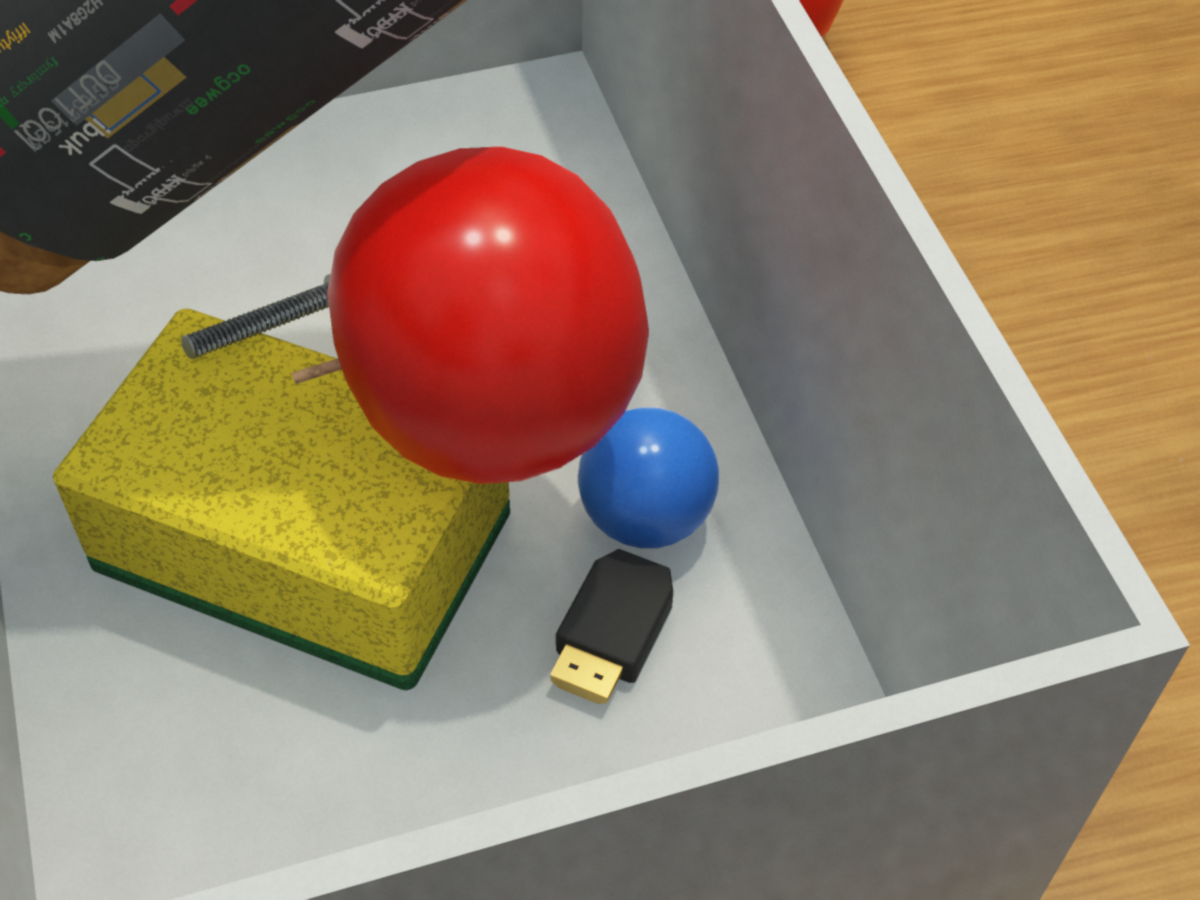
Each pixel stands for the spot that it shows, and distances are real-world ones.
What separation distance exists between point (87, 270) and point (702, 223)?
16.9 cm

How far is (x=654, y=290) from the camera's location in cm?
45.1

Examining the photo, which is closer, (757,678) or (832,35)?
(757,678)

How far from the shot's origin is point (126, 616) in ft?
1.267

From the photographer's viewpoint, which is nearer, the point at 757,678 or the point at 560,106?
the point at 757,678

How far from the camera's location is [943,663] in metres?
0.336

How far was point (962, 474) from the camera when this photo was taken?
30.4cm

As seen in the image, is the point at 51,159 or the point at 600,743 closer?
the point at 51,159

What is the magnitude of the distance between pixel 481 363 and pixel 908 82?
0.814 feet

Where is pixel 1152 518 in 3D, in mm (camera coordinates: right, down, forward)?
(138, 17, 411)

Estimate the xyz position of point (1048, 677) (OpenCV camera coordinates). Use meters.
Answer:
(0.067, 0.034, 0.246)

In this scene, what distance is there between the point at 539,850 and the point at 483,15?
1.035ft

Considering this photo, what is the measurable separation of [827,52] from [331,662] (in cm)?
17.4

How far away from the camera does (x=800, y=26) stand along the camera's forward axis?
337mm

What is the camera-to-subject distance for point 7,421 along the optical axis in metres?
0.420

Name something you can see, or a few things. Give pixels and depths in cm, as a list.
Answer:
- ball (649, 479): 37.5 cm
- bolt (256, 321): 38.4 cm

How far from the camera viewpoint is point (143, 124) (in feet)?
0.995

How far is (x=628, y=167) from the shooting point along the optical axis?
480 millimetres
